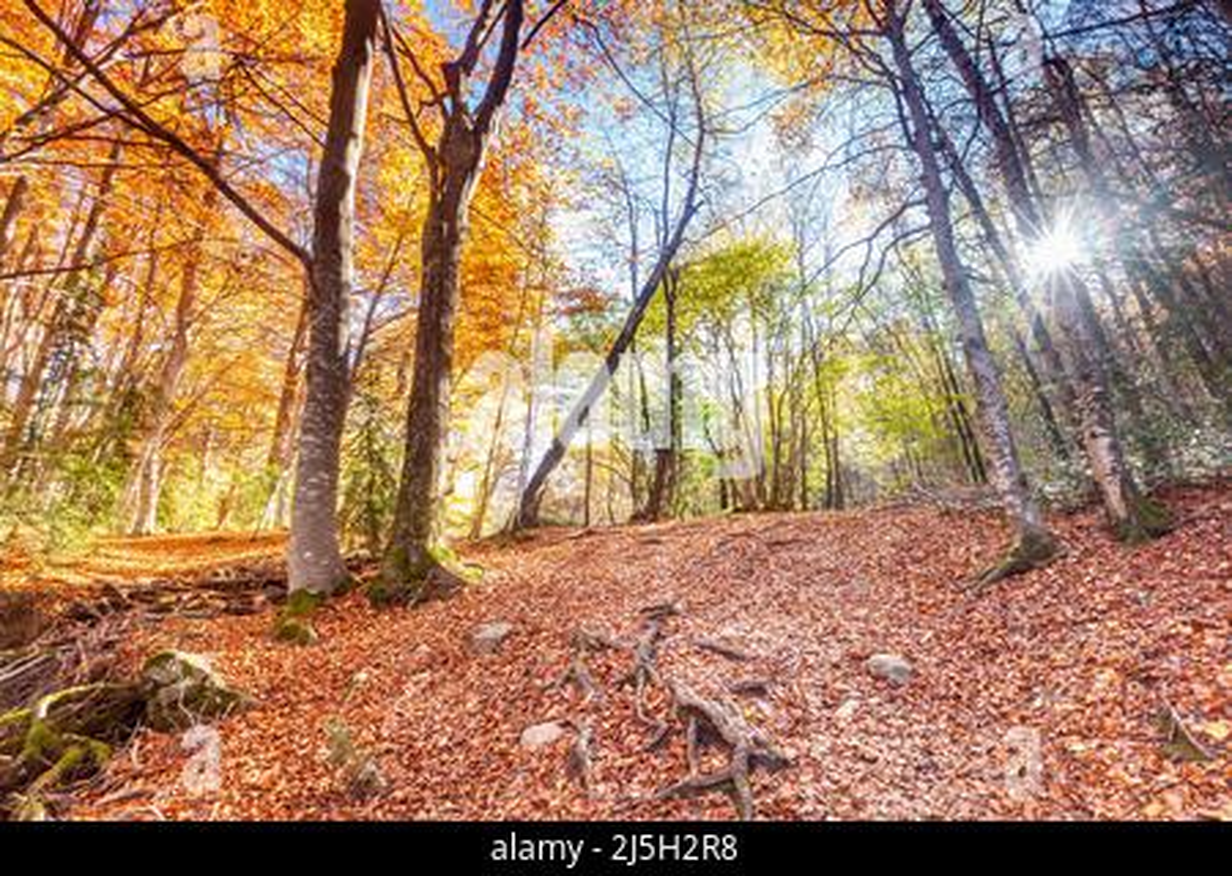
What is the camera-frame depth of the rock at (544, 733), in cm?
359.8
